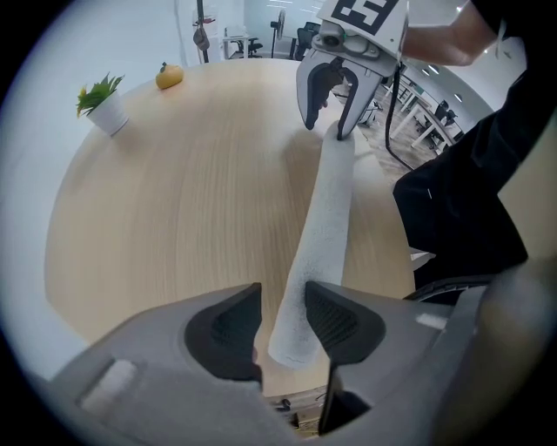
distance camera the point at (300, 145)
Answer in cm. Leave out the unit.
18
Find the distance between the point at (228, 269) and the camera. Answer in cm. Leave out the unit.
12
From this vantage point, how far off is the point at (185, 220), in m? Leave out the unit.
0.13
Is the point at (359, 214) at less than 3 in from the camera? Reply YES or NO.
NO.
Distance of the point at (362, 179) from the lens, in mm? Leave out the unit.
175
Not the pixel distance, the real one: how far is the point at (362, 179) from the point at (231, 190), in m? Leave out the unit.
0.19
